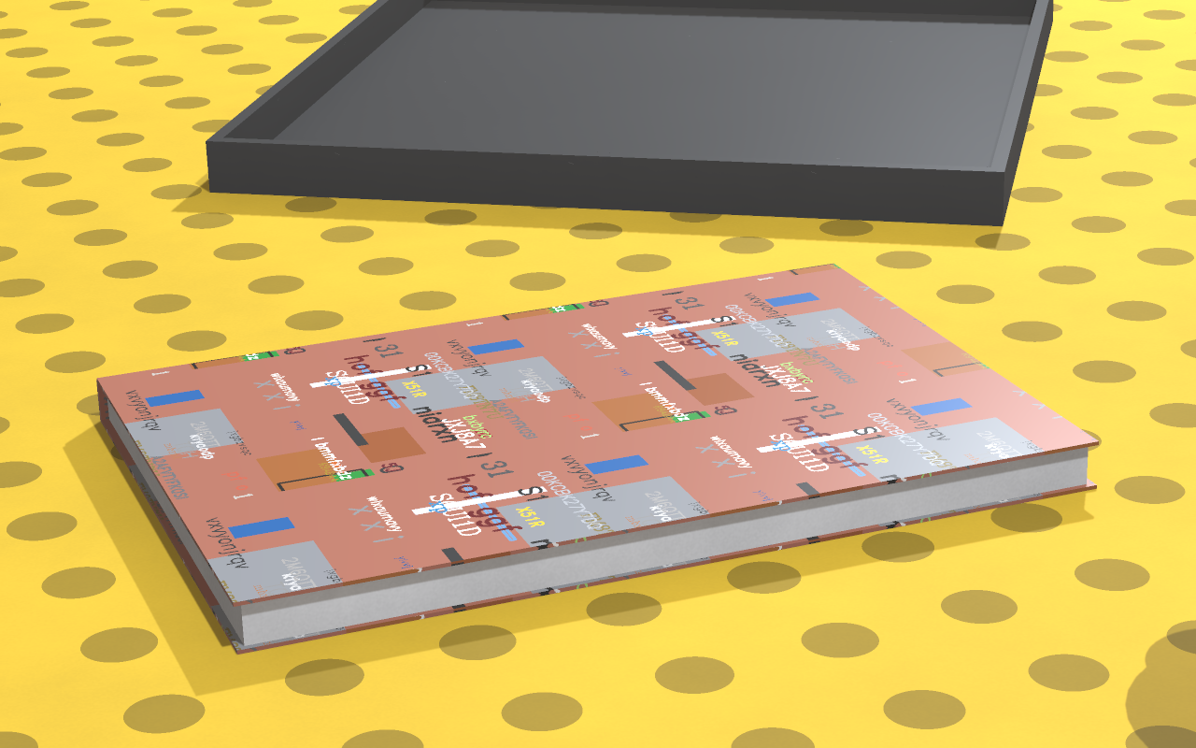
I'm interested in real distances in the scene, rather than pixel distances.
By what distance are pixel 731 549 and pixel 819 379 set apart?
0.085 metres

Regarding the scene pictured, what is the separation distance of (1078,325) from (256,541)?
26.9 cm

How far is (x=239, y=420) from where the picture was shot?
68.5 centimetres

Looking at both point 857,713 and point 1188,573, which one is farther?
point 1188,573

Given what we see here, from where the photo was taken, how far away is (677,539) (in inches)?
24.62

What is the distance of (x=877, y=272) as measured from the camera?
0.816 meters

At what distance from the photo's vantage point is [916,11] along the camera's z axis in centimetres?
110.2

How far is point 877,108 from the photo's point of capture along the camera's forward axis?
38.29 inches

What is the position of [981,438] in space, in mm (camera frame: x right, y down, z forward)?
(94, 16, 662)

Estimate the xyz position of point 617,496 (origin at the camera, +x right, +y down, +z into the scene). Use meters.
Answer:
(0.004, 0.029, 0.635)

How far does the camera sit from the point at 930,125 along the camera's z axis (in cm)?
95.1

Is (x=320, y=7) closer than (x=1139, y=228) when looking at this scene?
No

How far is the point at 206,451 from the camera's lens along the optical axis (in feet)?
2.188

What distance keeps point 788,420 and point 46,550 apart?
0.184m

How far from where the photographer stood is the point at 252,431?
67.8 centimetres

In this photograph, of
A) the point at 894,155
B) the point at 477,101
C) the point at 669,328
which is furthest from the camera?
the point at 477,101

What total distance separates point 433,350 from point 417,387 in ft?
0.090
